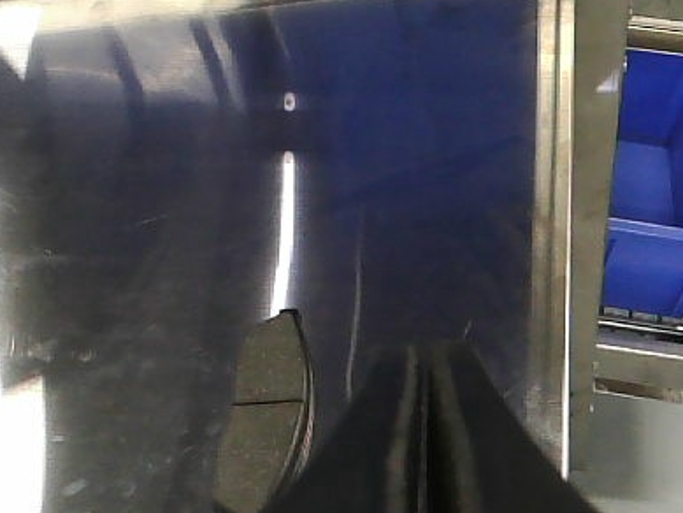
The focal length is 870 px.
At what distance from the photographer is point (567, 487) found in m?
0.082

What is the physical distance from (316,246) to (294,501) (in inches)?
15.54

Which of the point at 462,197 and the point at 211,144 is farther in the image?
the point at 211,144

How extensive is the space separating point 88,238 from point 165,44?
0.177m

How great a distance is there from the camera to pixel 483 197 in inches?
18.84

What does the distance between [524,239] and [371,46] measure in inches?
7.85

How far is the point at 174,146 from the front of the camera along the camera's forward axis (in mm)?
544

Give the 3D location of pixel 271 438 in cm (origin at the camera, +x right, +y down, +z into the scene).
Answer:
(-3.0, 7.9, 39.1)

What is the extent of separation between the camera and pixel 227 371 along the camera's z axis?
0.432 metres

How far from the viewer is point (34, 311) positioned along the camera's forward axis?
47.6 centimetres

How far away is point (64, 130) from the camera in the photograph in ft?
1.865

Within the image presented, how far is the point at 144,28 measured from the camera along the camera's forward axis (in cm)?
62.8

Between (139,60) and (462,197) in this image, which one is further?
(139,60)

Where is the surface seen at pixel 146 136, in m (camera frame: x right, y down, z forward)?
(-0.121, -0.076, 0.555)

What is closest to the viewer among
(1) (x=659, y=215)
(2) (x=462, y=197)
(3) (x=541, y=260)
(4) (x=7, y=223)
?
(3) (x=541, y=260)

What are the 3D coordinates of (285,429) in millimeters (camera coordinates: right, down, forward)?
(-24, 75, 392)

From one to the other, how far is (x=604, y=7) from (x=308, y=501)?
57.3 centimetres

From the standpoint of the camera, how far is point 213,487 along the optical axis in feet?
1.260

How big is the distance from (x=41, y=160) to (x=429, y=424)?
49.5 cm

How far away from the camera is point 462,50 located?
1.849ft

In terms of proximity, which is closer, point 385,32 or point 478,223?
point 478,223

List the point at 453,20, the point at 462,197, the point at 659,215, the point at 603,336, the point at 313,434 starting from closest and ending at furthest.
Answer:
the point at 313,434 < the point at 462,197 < the point at 453,20 < the point at 603,336 < the point at 659,215

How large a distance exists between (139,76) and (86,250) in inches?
6.03
